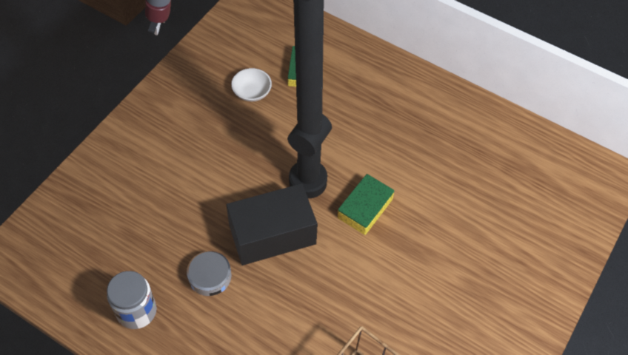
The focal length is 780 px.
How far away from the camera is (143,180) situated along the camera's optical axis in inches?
65.55

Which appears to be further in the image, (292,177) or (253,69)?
(253,69)

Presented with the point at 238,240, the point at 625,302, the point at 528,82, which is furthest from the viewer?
the point at 625,302

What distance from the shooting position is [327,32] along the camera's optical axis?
189.9 centimetres

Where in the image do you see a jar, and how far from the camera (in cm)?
(131, 299), 140.7 cm

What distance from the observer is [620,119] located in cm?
165.5

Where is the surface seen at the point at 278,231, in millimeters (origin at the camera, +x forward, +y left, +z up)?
(1507, 69, -105)

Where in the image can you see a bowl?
[251, 84]

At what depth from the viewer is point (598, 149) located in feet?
5.701

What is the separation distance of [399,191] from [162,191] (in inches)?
19.81

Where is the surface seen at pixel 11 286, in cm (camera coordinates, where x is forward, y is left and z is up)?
(153.1, 59.3, -21.4)

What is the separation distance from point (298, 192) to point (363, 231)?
0.159 meters

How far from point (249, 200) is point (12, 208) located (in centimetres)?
135.0

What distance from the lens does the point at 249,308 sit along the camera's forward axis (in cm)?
151.9

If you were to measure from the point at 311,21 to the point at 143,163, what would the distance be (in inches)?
24.76

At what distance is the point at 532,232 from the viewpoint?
162.4 centimetres

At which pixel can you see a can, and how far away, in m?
(209, 273), 1.518 m

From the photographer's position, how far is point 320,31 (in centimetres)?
125.2

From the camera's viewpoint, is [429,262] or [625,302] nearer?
[429,262]

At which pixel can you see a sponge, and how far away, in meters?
[365, 204], 1.605 meters

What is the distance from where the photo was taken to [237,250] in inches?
61.94
